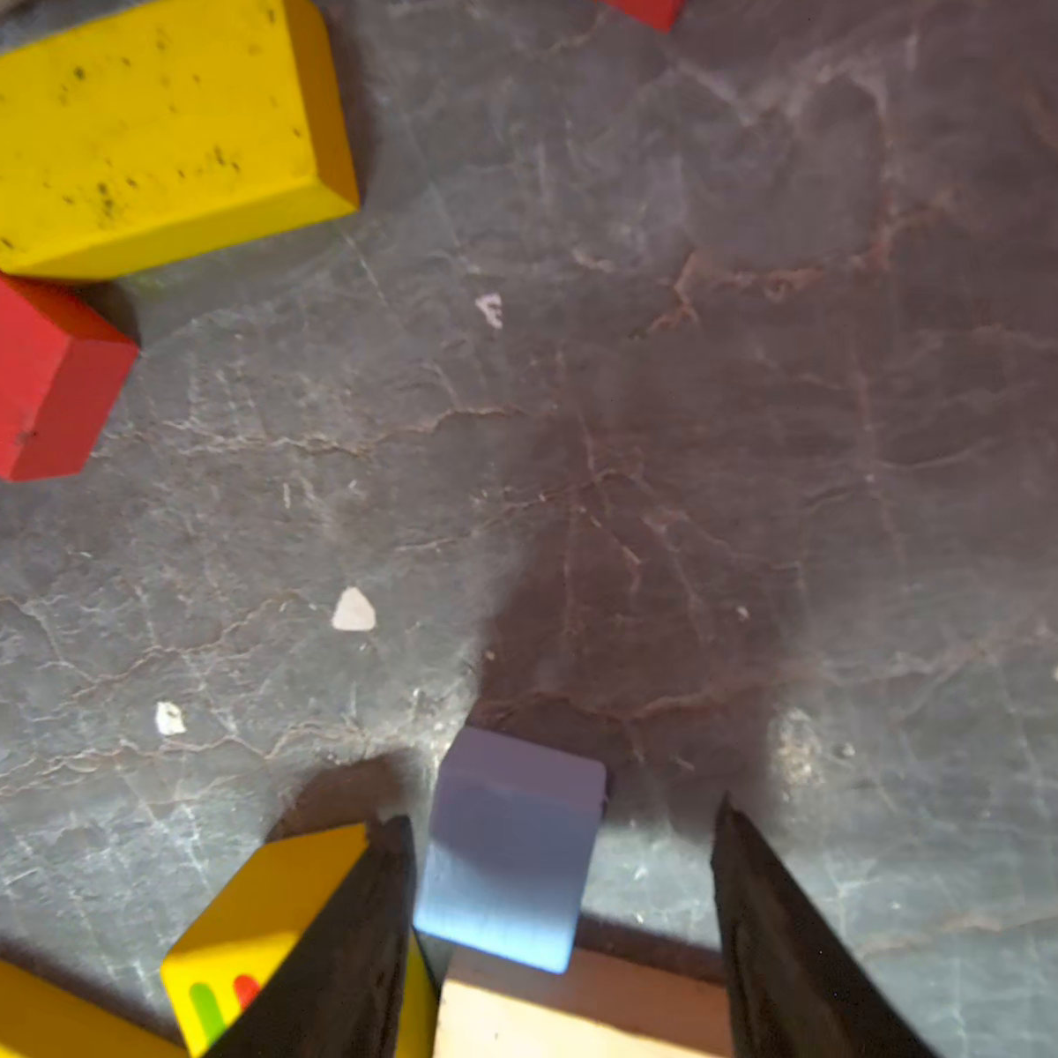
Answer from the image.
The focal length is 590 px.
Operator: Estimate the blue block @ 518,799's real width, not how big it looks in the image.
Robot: 2.7 centimeters.
